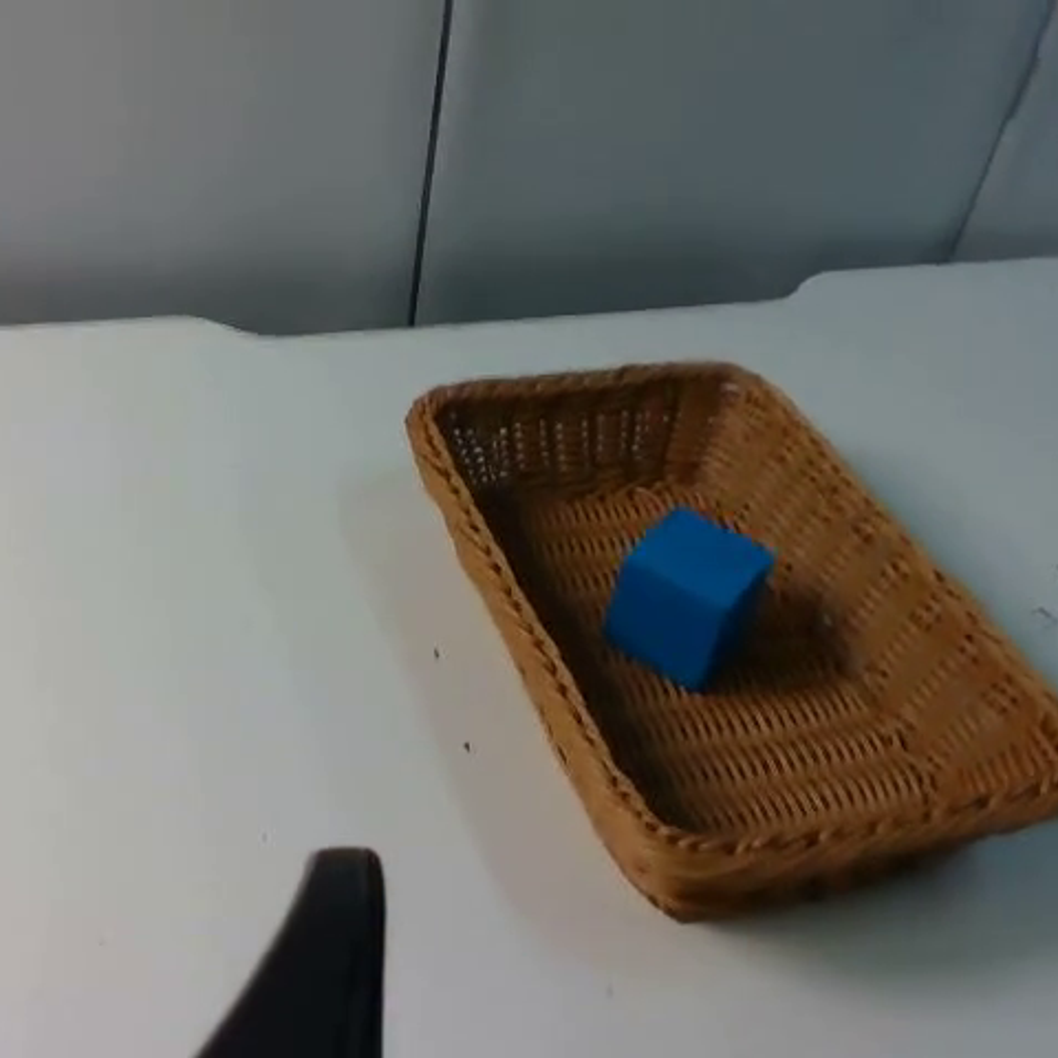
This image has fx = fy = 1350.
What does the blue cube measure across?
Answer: approximately 2.3 in
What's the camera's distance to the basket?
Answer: approximately 22.8 in
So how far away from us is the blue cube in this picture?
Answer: approximately 22.3 in
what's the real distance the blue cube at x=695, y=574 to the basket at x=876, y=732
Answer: approximately 4.1 in
